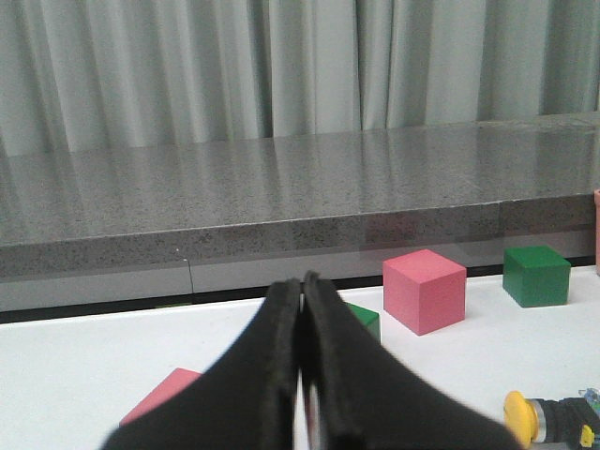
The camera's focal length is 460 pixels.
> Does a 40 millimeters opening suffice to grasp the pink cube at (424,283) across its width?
No
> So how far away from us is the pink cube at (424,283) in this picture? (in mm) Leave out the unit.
447
